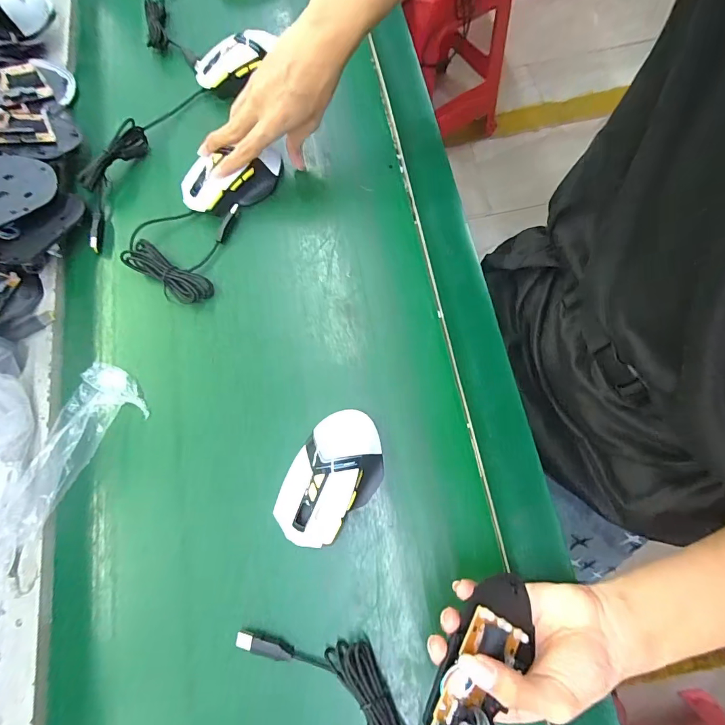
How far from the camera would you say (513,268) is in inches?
16.72

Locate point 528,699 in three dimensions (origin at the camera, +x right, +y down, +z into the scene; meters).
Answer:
(0.101, 0.207, 0.239)

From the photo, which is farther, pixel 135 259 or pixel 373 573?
pixel 135 259

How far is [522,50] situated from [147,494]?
191.2cm

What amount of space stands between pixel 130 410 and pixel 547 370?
42.1cm

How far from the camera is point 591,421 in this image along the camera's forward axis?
0.373 metres

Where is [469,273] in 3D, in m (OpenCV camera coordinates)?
(0.114, -0.095, 0.418)

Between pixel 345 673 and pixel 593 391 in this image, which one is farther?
pixel 593 391

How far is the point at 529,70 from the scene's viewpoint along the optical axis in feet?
4.588

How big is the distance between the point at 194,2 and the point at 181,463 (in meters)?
0.630

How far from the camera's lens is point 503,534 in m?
0.333

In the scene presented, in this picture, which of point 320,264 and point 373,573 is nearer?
point 373,573

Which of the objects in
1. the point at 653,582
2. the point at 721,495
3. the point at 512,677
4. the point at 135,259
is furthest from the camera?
the point at 135,259

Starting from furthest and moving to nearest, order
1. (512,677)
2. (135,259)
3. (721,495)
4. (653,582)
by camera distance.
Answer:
(135,259), (721,495), (653,582), (512,677)

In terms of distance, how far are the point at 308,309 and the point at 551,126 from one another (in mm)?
1413

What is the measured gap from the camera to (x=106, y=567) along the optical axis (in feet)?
1.164

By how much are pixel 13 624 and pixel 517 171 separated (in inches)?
60.29

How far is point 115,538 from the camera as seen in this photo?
1.181ft

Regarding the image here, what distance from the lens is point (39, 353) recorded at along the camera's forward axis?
410mm

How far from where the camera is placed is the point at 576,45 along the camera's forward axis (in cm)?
150.1

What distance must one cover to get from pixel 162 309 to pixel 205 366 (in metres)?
0.088

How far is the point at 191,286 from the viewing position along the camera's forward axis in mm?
411

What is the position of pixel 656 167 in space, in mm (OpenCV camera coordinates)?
(174, -115, 232)
